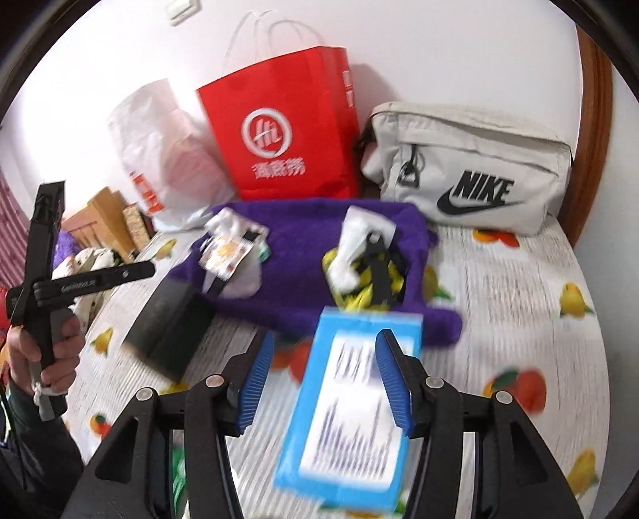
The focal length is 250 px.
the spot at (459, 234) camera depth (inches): 13.0
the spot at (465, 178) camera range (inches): 11.0
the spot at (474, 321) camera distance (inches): 9.3
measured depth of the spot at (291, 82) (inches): 10.2
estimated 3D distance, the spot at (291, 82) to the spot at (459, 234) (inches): 13.0
